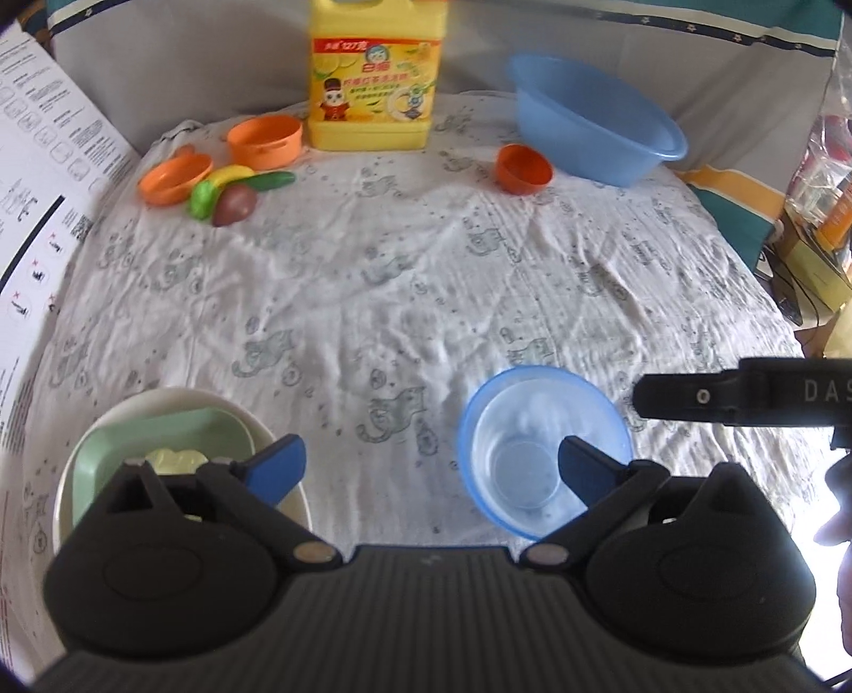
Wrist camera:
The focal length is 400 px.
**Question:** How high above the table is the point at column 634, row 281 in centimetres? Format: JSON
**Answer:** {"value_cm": 0.0}

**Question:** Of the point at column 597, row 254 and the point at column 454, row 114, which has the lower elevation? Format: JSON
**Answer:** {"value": "point at column 597, row 254"}

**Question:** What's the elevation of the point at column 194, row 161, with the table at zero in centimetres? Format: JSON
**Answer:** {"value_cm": 1.5}

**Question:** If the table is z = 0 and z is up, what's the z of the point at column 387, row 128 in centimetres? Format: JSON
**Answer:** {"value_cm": 3.2}

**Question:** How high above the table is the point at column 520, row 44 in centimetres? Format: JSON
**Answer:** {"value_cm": 12.5}

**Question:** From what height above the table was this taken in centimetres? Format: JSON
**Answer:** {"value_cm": 23.2}

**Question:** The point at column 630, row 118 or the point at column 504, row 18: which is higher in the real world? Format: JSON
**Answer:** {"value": "point at column 504, row 18"}

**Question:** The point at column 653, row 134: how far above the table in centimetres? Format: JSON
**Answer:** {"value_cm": 6.9}

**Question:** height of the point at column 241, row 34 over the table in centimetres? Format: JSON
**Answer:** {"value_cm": 13.6}

